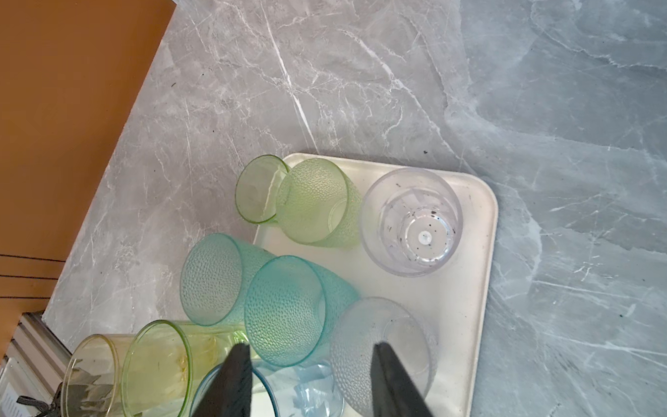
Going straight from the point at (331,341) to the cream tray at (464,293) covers 14.0 centimeters.
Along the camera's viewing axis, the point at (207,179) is 51.9 centimeters out.
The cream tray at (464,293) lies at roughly 33.1 centimeters from the camera.
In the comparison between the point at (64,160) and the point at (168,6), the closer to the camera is the point at (64,160).
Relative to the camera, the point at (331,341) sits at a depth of 27.1 centimeters.
